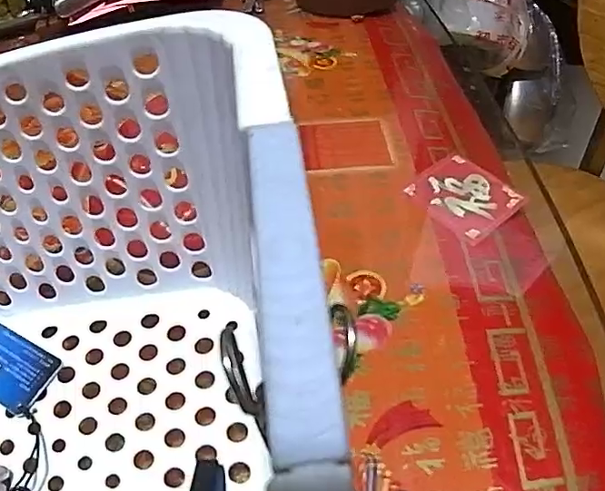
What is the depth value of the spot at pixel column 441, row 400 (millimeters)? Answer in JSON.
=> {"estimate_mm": 210}
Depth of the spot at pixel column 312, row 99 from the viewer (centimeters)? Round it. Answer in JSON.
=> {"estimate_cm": 36}
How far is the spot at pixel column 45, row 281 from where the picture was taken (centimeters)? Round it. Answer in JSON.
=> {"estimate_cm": 23}
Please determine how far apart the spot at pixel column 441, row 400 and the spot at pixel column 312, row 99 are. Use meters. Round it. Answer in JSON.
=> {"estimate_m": 0.22}
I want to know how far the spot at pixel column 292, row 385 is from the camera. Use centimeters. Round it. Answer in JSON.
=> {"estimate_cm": 7}
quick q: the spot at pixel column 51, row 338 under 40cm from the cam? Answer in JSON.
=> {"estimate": true}
